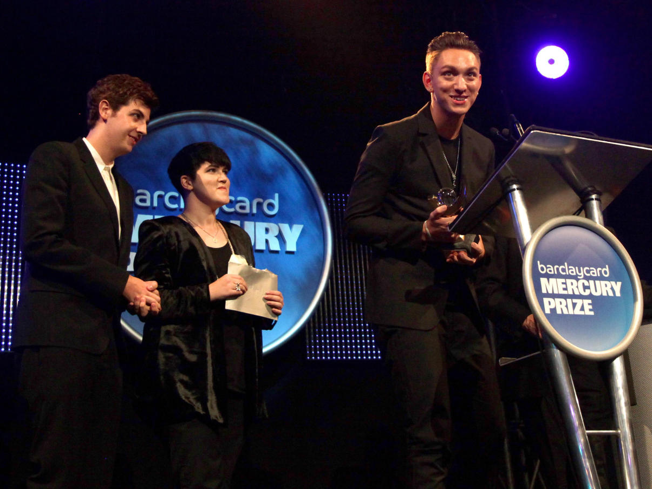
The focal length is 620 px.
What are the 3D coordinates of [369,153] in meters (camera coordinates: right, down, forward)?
(0.15, -0.31, 2.15)

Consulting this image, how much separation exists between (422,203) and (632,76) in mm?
2872

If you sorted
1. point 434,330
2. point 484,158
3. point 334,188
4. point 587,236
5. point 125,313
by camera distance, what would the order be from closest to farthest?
point 587,236 < point 434,330 < point 484,158 < point 125,313 < point 334,188

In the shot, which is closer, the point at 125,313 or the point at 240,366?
the point at 240,366

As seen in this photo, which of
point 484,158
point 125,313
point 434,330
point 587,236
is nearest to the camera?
point 587,236

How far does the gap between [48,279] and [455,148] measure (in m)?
1.47

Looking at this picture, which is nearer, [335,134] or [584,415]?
[584,415]

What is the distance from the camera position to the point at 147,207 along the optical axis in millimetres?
3214

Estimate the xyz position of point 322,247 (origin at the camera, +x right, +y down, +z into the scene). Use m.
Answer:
(-0.02, 0.02, 3.47)

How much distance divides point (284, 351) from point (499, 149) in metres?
1.99

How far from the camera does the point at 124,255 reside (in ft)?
7.01

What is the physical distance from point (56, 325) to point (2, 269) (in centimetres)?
133

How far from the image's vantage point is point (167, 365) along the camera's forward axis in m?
2.12

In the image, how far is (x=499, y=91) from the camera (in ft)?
13.2

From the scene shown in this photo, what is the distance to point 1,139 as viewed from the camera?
3.07 m

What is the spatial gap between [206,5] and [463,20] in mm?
1594

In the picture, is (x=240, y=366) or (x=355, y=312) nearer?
(x=240, y=366)

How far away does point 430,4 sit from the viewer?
3.79 meters

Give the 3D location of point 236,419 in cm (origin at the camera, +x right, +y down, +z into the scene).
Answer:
(-32, 62, 219)

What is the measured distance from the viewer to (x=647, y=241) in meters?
4.18

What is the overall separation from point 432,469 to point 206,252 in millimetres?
1134

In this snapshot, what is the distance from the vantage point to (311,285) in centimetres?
338

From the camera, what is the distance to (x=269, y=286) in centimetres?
228
